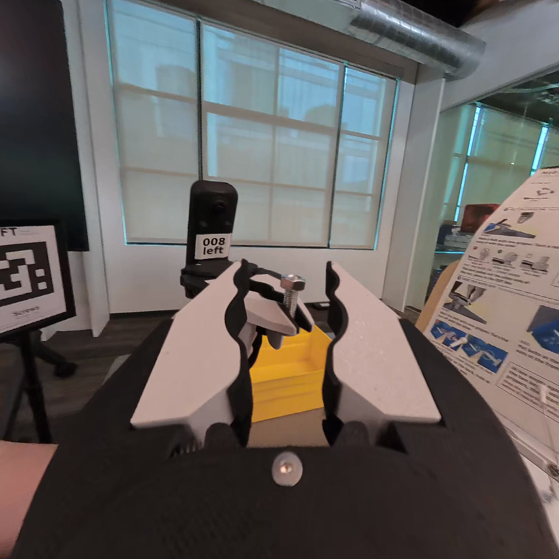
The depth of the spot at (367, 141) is 3.3 m.
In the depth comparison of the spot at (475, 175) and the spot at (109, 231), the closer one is the spot at (109, 231).
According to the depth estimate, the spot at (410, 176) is 3.3 m from the camera.
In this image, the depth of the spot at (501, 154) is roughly 3.9 m.
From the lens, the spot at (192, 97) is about 2.6 m away.
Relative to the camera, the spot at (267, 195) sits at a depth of 3.1 m.
